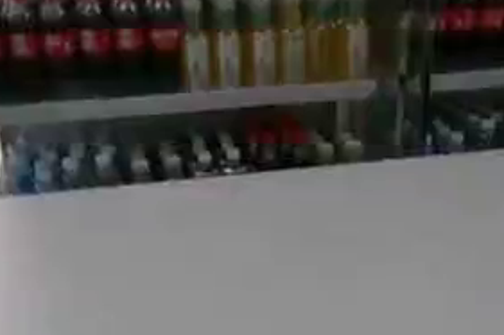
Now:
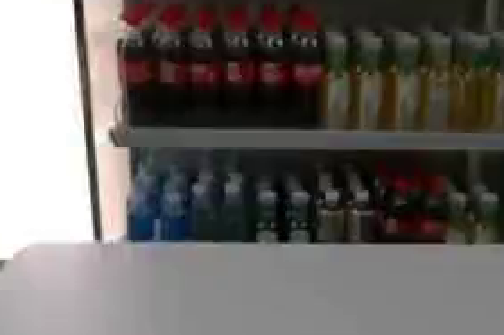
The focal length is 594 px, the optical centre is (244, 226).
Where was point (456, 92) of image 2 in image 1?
[310, 44]
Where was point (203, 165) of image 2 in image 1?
[73, 141]
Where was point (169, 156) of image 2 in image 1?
[39, 137]
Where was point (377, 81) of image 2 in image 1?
[234, 39]
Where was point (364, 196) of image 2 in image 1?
[236, 154]
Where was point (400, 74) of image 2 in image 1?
[256, 31]
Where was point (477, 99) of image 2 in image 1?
[331, 50]
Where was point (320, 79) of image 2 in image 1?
[178, 42]
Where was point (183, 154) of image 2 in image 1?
[52, 133]
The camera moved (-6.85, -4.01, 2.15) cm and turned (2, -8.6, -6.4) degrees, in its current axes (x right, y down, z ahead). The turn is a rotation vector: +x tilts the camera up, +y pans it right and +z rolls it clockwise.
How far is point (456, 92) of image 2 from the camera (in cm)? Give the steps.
Same point in image 1: (310, 44)
Lens distortion: small
With the camera's turn undone = (310, 44) rotated by (-2, 8.6, 6.4) degrees = (421, 75)
Parallax in x = 421 − 456 = -35 px
Pixels from centre = 421 − 244 = 177 px
Depth = (focal length × move right − pixels from centre × move ahead) ÷ parallax = (594 × (-6.85) − 177 × 2.15) ÷ (-35) = (-4068.9 − 380.55) ÷ (-35) = -4449.45 ÷ (-35) = 127.1 cm
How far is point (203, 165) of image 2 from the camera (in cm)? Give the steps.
Same point in image 1: (73, 141)
Lens distortion: small
With the camera's turn undone = (73, 141) rotated by (-2, 8.6, 6.4) degrees = (176, 151)
Parallax in x = 176 − 203 = -27 px
Pixels from centre = 176 − 244 = -68 px
Depth = (focal length × move right − pixels from centre × move ahead) ÷ parallax = (594 × (-6.85) − (-68) × 2.15) ÷ (-27) = (-4068.9 − (-146.2)) ÷ (-27) = -3922.7 ÷ (-27) = 145.3 cm
